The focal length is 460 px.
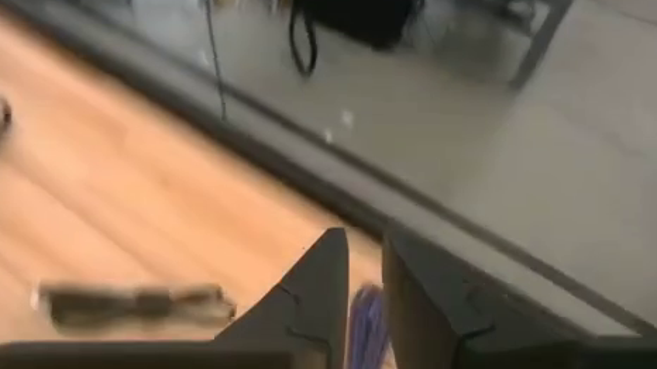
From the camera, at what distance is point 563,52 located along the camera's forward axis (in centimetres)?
296.2

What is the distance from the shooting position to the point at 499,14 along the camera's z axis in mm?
3068

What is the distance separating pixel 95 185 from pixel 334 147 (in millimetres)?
1552

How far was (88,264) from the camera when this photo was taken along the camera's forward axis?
1.004 ft

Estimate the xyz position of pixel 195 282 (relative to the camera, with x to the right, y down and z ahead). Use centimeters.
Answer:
(-9.2, 6.7, 31.6)

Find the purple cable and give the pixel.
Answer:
(367, 333)

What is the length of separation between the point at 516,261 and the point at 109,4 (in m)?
2.238

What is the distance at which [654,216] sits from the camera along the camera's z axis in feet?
6.575

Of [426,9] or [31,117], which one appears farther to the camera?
[426,9]

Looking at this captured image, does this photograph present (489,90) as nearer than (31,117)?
No

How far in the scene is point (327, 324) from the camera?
6.3 centimetres

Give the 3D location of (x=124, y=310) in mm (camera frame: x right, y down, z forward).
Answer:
(-125, 77, 281)

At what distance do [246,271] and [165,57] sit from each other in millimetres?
1982

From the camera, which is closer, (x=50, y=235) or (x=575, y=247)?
(x=50, y=235)

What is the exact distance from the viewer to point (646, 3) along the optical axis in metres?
3.361

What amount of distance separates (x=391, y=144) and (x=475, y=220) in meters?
0.477

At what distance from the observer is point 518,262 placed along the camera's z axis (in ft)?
5.498

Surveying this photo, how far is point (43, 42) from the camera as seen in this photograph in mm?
465
